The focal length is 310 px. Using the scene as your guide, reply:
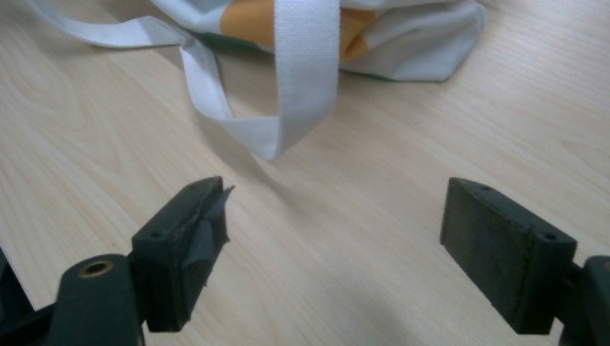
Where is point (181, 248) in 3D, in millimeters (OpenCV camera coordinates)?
(-26, 16, 67)

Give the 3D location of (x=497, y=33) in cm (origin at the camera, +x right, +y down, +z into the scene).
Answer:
(15.3, -11.0, 24.7)

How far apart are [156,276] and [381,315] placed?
0.334 ft

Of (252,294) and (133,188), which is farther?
(133,188)

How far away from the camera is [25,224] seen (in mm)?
163

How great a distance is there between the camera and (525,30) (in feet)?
0.818

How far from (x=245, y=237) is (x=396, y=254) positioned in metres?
0.074

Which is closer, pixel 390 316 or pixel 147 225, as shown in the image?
pixel 147 225

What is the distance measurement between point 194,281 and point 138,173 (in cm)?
12.9

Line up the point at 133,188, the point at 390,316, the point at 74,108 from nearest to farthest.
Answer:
the point at 390,316, the point at 133,188, the point at 74,108

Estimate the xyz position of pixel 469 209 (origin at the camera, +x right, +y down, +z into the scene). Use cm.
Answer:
(4.6, 1.0, 8.6)

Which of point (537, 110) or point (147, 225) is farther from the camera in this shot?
point (537, 110)

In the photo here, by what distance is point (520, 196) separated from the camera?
0.164 metres

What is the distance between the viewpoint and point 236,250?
15.1 cm

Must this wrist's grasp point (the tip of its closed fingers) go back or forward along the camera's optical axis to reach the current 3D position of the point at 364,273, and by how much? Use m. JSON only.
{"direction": "forward", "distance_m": 0.031}

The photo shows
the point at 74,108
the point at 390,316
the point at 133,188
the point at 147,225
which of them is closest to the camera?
the point at 147,225

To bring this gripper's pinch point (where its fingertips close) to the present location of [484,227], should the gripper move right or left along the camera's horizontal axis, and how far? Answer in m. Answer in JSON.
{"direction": "right", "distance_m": 0.037}

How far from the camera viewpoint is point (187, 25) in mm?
202

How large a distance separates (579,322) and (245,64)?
8.75 inches

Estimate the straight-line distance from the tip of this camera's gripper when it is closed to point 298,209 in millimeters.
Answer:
53

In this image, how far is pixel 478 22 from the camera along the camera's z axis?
19.8 centimetres

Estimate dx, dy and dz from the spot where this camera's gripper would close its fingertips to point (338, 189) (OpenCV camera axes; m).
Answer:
(0.010, 0.003, 0.056)

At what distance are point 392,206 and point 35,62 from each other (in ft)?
0.926

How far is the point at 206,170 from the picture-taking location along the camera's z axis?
6.98 inches

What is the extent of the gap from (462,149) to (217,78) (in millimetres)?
163

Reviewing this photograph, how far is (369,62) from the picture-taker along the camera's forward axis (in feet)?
0.661

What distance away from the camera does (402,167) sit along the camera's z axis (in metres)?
0.176
